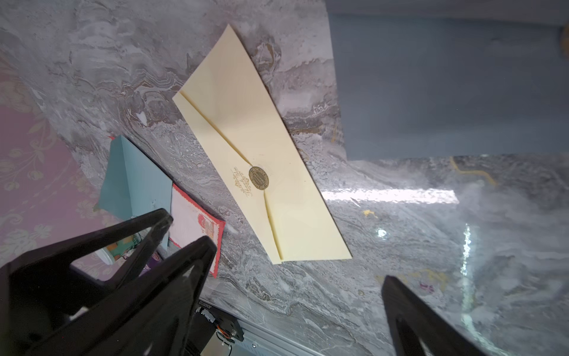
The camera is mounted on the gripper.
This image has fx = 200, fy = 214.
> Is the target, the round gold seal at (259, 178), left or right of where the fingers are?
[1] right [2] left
2
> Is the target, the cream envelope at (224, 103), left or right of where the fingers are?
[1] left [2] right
1
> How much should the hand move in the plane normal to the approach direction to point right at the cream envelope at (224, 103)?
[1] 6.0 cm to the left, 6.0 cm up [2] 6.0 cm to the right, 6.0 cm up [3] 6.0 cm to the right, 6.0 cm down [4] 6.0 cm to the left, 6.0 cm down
1
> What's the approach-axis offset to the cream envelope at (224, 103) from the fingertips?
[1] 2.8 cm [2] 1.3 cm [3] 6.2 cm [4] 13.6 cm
4
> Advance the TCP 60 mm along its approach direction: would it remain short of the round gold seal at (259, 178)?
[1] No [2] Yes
2
